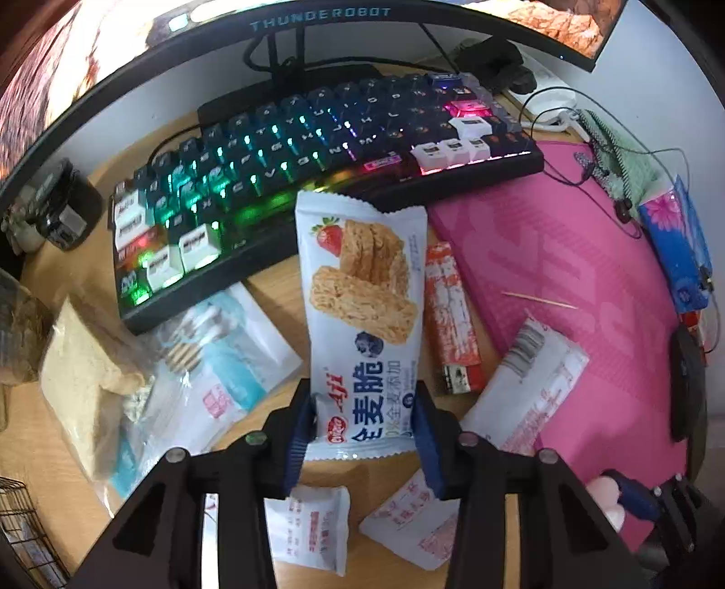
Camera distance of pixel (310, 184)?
13 centimetres
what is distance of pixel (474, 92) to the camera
16 centimetres
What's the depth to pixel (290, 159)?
13 centimetres
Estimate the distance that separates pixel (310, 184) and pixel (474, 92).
15 centimetres
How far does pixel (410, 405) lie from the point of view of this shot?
10 centimetres
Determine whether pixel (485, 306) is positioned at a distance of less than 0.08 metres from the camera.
no
